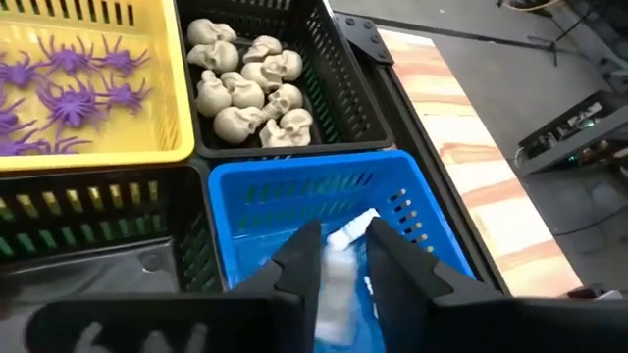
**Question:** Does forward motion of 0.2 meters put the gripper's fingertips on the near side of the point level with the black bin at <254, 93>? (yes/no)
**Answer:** No

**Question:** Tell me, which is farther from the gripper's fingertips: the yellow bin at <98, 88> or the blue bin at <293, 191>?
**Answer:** yellow bin

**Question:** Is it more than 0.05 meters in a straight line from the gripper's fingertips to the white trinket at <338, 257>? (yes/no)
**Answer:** Yes

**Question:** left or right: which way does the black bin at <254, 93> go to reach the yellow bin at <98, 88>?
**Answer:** left

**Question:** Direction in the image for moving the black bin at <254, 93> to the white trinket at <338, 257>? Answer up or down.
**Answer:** down

